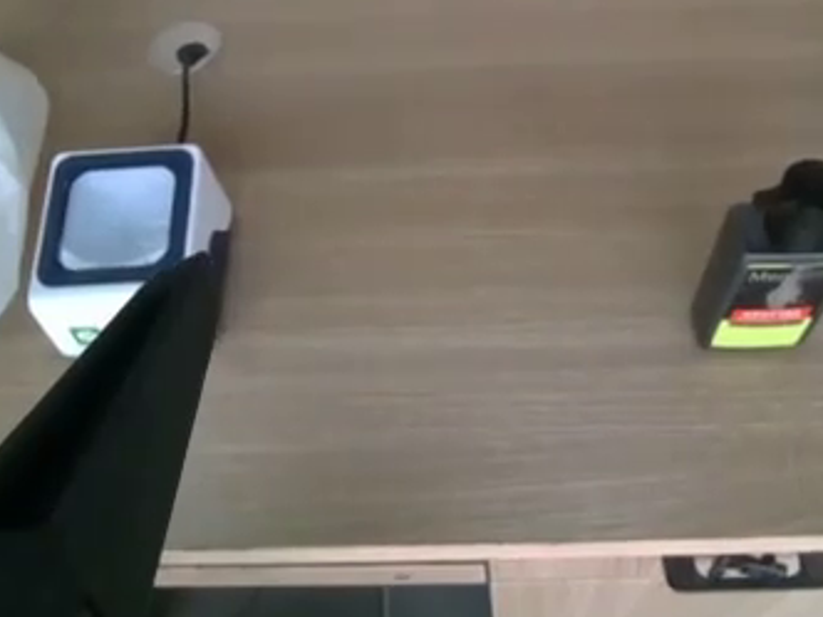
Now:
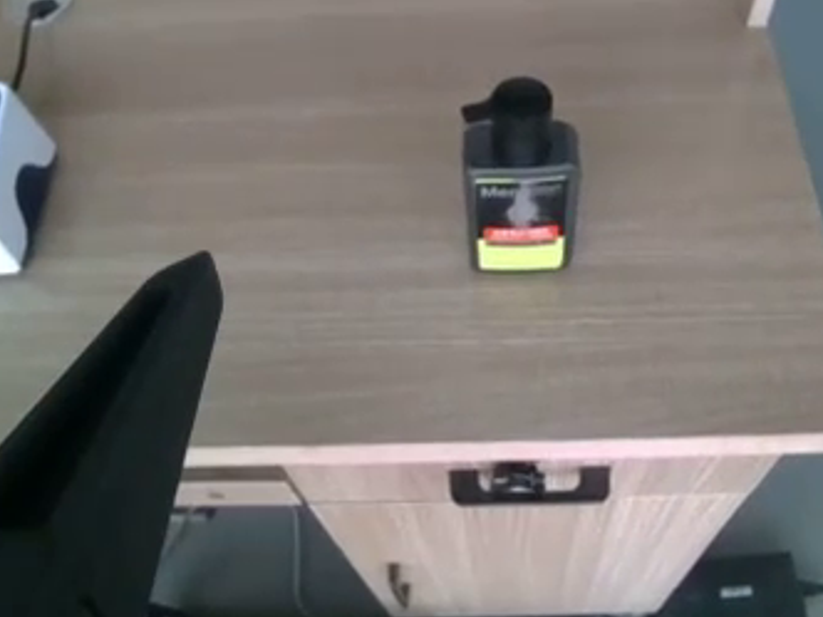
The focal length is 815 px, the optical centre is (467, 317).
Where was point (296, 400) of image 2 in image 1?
[532, 492]
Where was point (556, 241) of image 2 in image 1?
[803, 321]
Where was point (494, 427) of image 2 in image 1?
[749, 522]
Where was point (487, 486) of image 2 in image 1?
[705, 572]
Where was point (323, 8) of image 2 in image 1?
[490, 57]
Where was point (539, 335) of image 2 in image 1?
[780, 420]
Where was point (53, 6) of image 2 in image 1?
[202, 52]
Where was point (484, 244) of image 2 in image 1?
[727, 324]
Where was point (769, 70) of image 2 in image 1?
out of view
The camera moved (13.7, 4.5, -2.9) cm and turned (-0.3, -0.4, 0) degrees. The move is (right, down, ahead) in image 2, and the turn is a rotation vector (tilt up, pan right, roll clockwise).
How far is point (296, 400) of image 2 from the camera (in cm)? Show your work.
Match in image 1: (532, 492)
Lens distortion: small
With the camera's turn undone = (532, 492) rotated by (0.3, 0.4, 0) degrees = (538, 488)
Shift in x = 538 - 296 = 242 px
Pixels from centre = 538 - 467 = 71 px
Depth = (focal length * move right - pixels from centre * move ahead) / shift = (815 * 13.7 - 71 * (-2.9)) / 242 = (11165.5 - (-205.9)) / 242 = 11371.4 / 242 = 47.0 cm
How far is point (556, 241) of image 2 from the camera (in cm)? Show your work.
Match in image 1: (803, 321)
Lens distortion: small
With the camera's turn undone = (803, 321) rotated by (0.3, 0.4, 0) degrees = (810, 317)
Shift in x = 810 - 556 = 254 px
Pixels from centre = 810 - 467 = 343 px
Depth = (focal length * move right - pixels from centre * move ahead) / shift = (815 * 13.7 - 343 * (-2.9)) / 254 = (11165.5 - (-994.7)) / 254 = 12160.2 / 254 = 47.9 cm
